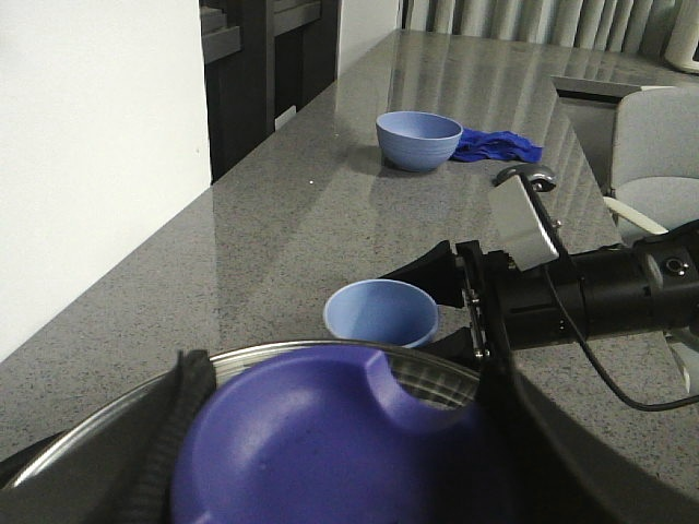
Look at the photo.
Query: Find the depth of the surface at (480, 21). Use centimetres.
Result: I'd estimate 226.9 centimetres.
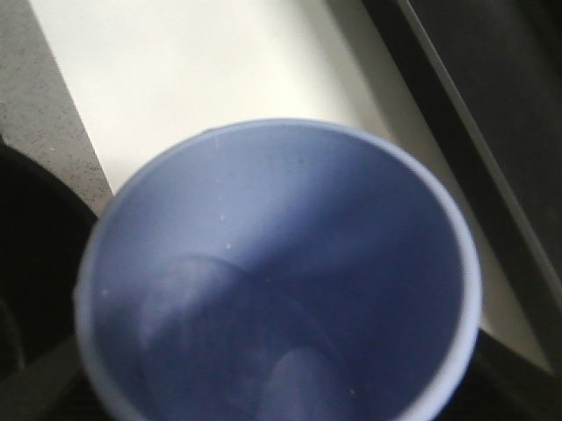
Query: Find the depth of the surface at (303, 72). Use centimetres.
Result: I'd estimate 36.6 centimetres.
